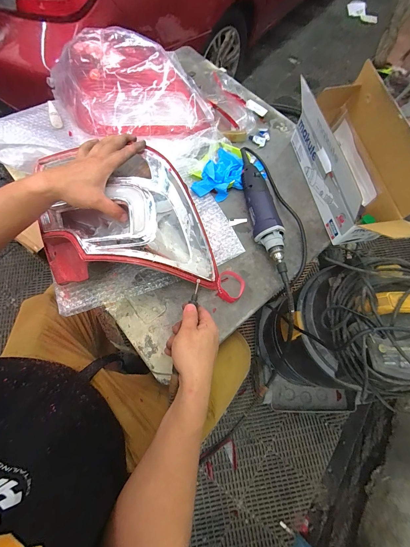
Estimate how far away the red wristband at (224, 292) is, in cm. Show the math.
Opposite edges: (230, 270), (230, 303)
Physical size ≈ 6.5 cm
Size in pixels = 303 - 270 = 33 px
Focal length ≈ 250 px
Distance from the camera = focal length × physical size / size in pixels = 250 × 6.5 / 33 = 49.2 cm
